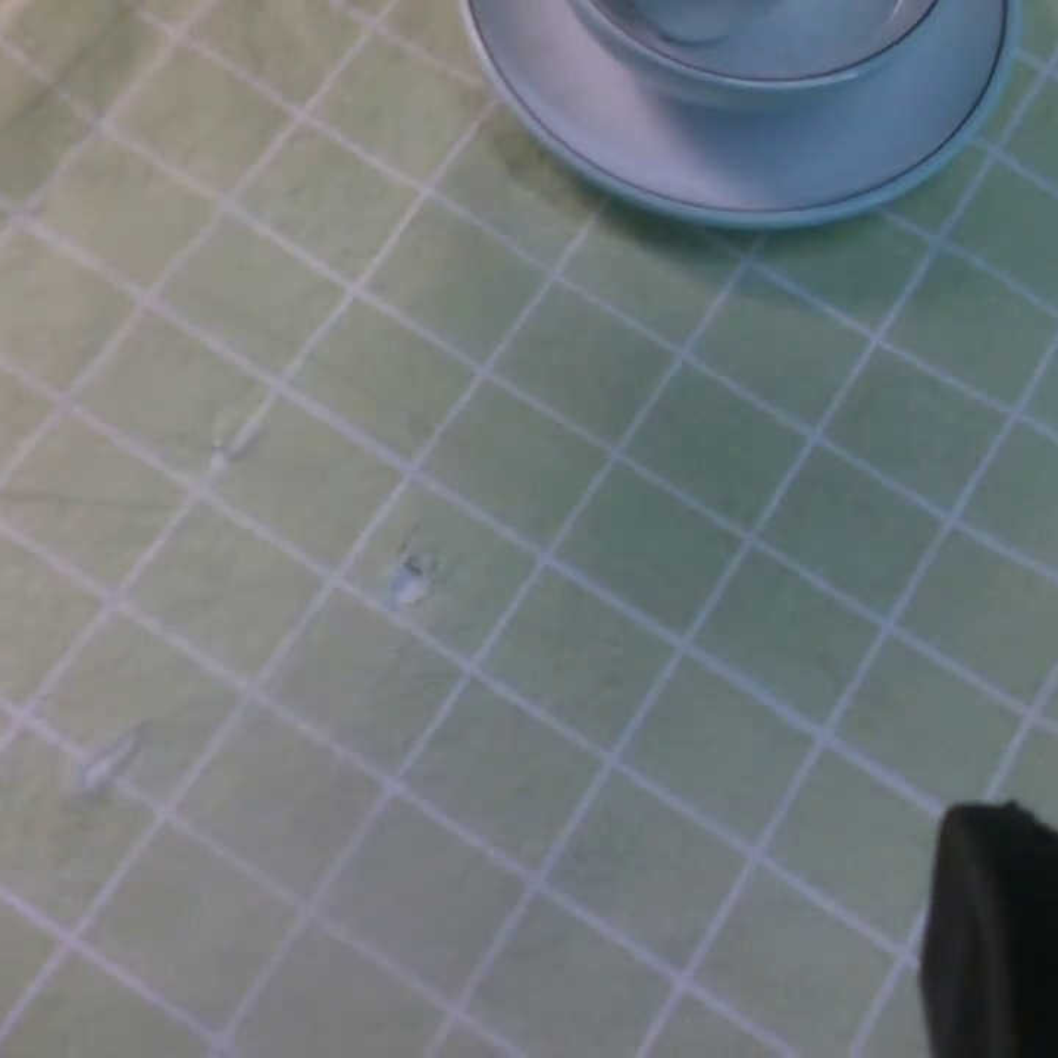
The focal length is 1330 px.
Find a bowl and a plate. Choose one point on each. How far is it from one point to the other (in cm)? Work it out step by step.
Bowl: at (811, 46), depth ≈ 40.0 cm
Plate: at (798, 166), depth ≈ 41.8 cm
Difference in the image plane ≈ 3.0 cm
Depth difference = 41.8 - 40.0 = 1.8 cm
Straight-line distance = √(difference in the image plane² + depth difference²) = √(3.0² + 1.8²) = 3.5 cm
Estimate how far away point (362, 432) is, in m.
0.398
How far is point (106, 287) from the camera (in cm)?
40.4
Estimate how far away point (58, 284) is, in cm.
40.3
